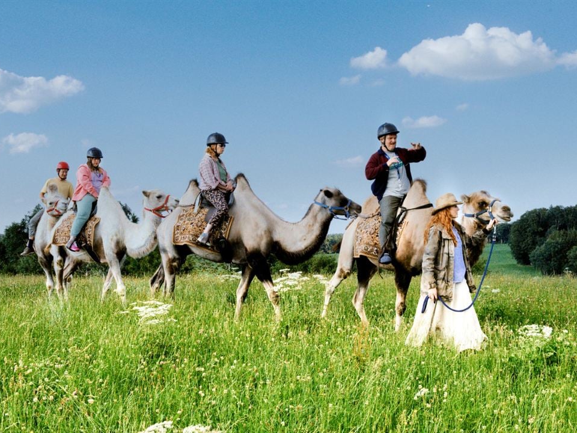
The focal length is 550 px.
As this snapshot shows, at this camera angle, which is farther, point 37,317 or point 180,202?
point 180,202

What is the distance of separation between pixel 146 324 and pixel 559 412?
15.5ft

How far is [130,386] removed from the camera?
5.43 meters

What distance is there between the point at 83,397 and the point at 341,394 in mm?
2366

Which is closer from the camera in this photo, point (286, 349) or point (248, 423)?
point (248, 423)

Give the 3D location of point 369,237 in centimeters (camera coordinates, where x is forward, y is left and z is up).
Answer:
(862, -127, -33)

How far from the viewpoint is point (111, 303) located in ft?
30.5

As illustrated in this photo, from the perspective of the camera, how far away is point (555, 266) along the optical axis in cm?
4274

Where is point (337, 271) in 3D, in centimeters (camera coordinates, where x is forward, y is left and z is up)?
(952, -85, -95)

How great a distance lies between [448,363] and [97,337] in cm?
430

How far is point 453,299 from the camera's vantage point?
272 inches

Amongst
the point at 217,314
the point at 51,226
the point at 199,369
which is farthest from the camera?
the point at 51,226

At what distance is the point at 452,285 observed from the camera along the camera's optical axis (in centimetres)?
688

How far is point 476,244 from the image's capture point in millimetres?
7840

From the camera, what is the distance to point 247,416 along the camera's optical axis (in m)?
4.55

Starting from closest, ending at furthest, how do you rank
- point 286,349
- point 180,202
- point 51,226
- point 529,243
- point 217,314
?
point 286,349 < point 217,314 < point 180,202 < point 51,226 < point 529,243

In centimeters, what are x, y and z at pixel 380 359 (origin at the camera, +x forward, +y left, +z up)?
(567, -94, -147)

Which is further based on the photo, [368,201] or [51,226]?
[51,226]

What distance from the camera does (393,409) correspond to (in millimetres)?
4707

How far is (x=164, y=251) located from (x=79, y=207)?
7.38ft

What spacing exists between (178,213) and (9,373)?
4.81 meters

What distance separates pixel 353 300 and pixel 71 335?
450 centimetres

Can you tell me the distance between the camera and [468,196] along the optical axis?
790 cm
